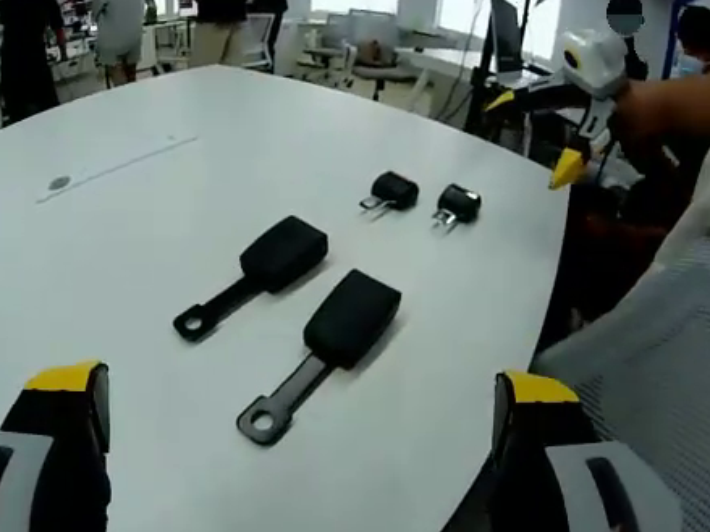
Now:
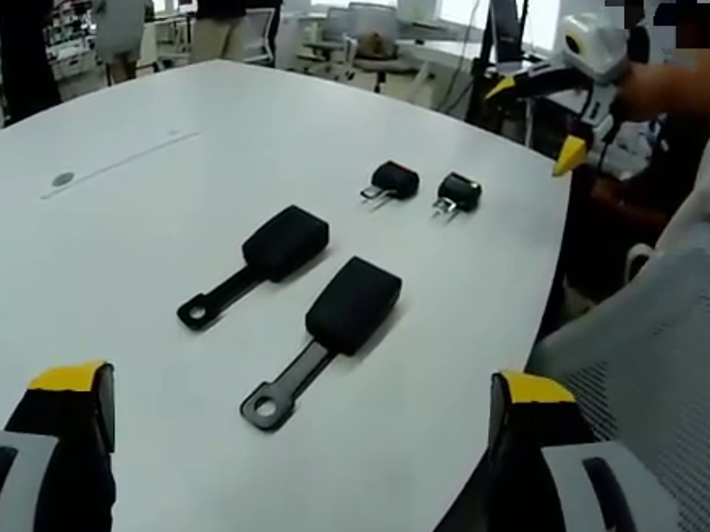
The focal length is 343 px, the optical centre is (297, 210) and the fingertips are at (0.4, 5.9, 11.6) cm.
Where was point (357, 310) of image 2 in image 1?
[356, 323]
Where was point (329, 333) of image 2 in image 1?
[327, 347]
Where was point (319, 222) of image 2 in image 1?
[318, 233]
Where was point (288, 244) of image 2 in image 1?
[286, 255]
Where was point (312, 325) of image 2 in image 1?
[310, 338]
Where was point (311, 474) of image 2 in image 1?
[309, 489]
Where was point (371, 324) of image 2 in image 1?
[369, 337]
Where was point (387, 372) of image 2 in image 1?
[385, 386]
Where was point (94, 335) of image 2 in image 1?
[89, 338]
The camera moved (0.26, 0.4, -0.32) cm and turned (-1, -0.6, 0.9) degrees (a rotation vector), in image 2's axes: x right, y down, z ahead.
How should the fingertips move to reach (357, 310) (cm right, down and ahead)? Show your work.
Same point in image 1: (356, 323)
Lens distortion: small
Without the rotation = (356, 323) rotated by (1, 0.6, -0.9) degrees = (361, 316)
Shift in y = 316 - 310 = 6 px, too small to triangulate
Estimated depth ~ 24.5 cm
Right of the camera ~ 4.5 cm
Down from the camera ~ 7.5 cm
Offset = (right, down, depth) - fingertips = (4.5, 7.5, 24.5) - (0.4, 5.9, 11.6) = (4.1, 1.6, 12.9) cm
Between the fingers? no
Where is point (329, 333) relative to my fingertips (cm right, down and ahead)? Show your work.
Same point in image 1: (327, 347)
Lens distortion: small
Without the rotation = (327, 347) rotated by (1, 0.6, -0.9) degrees = (332, 340)
Shift in y = 340 - 333 = 7 px, too small to triangulate
Estimated depth ~ 23.3 cm
Right of the camera ~ 2.3 cm
Down from the camera ~ 8.8 cm
Offset = (right, down, depth) - fingertips = (2.3, 8.8, 23.3) - (0.4, 5.9, 11.6) = (1.9, 2.9, 11.7) cm
Between the fingers? no
